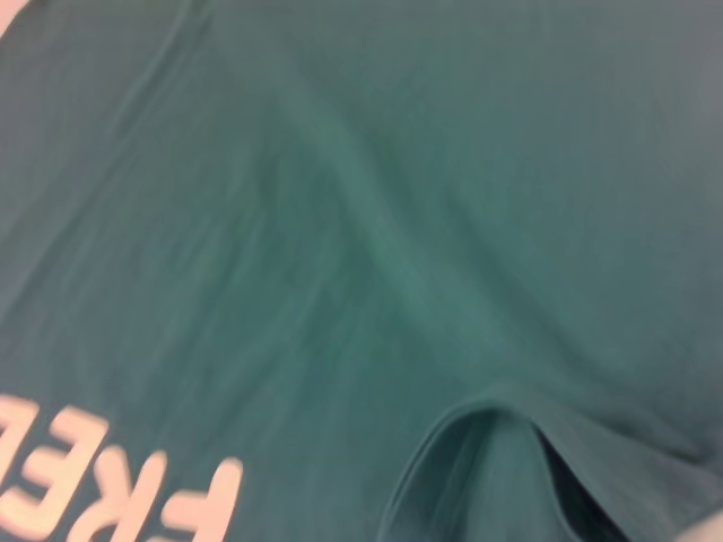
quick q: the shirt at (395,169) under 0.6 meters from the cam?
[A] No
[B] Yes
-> [B] Yes
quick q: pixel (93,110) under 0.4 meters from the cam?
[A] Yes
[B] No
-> [B] No
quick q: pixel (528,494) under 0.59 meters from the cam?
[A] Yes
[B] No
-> [A] Yes
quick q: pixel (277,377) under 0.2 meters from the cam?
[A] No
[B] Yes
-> [A] No
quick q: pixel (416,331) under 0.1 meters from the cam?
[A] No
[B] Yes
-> [A] No
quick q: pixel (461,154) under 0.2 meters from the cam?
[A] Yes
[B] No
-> [B] No
